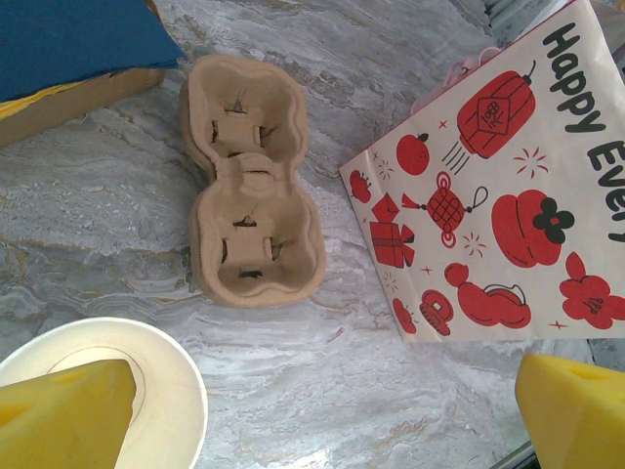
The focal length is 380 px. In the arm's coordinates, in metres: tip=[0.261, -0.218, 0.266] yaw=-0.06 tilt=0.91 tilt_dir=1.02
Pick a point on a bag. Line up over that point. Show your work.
Bag: pixel (508, 186)
Spot straight below the gripper: (208, 371)
Offset right in the image ≈ 0.194 m
Offset up in the image ≈ 0.125 m
Image right, in the arm's axes = (cos(yaw), sin(yaw)) = (cos(-0.06), sin(-0.06)) = (0.998, -0.060)
Image up, in the arm's axes = (-sin(yaw), cos(yaw)) = (0.060, 0.998)
Move = offset right × image right + offset up × image up = 0.194 × (0.998, -0.060) + 0.125 × (0.060, 0.998) = (0.201, 0.113) m
New position = tip + move = (0.261, -0.218) + (0.201, 0.113) = (0.462, -0.105) m
Length of the move = √(0.201² + 0.113²) = 0.231 m
Lined up to begin with (within 0.02 m)? 0.231 ≥ 0.02, so no
